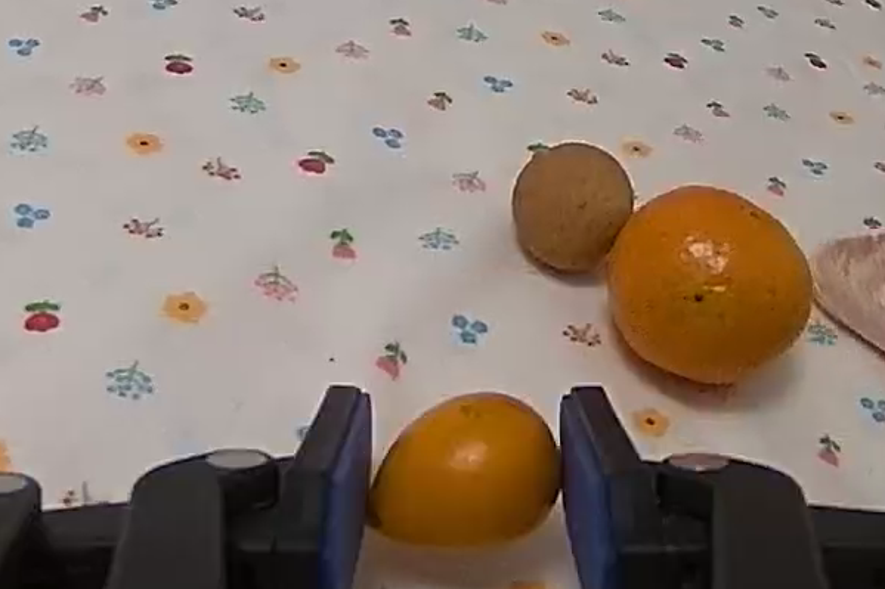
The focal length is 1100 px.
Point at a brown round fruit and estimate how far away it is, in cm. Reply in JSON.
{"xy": [569, 201], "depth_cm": 22.0}
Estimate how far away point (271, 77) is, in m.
0.259
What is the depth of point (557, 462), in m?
0.150
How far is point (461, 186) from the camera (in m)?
0.245
